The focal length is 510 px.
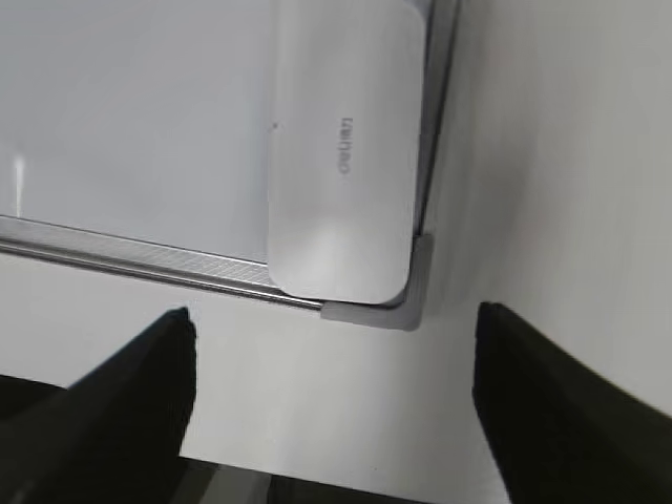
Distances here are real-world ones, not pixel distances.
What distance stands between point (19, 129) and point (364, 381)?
213 mm

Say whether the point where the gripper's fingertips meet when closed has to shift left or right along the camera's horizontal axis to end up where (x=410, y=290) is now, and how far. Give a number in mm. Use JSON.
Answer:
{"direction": "right", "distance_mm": 35}

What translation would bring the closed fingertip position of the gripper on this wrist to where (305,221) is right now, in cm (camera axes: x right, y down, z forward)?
(-1.4, -3.1, 11.3)

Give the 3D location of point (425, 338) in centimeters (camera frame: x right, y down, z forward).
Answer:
(4.4, 5.3, 26.0)

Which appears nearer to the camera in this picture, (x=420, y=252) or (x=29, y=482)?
(x=29, y=482)

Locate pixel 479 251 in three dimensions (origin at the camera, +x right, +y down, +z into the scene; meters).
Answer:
(0.070, 0.009, 0.257)

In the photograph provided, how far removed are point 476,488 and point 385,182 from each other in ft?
0.529

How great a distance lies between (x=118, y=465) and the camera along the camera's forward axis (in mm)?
81

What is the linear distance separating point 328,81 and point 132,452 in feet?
0.604

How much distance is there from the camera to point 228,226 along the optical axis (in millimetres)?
254

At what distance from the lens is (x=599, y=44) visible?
9.99 inches

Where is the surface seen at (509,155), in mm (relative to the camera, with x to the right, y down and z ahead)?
(85, -38, 256)

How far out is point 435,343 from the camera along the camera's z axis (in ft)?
0.851

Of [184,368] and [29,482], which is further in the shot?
[184,368]

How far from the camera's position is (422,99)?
24.0 centimetres

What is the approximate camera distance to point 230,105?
25.4 centimetres

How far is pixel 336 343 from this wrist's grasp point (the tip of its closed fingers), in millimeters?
143

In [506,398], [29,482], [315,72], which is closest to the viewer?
[29,482]

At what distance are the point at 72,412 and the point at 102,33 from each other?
9.10 inches

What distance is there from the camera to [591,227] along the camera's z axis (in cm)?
25.5

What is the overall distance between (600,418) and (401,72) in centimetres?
18.7

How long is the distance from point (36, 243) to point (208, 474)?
145 mm

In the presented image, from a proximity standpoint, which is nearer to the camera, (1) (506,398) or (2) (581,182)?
(1) (506,398)

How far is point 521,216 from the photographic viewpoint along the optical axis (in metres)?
0.256

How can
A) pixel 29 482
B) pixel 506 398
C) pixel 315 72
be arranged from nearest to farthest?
1. pixel 29 482
2. pixel 506 398
3. pixel 315 72

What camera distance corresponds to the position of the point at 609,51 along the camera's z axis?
0.832ft

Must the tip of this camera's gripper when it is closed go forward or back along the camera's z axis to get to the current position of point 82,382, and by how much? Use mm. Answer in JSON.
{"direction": "back", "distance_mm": 35}
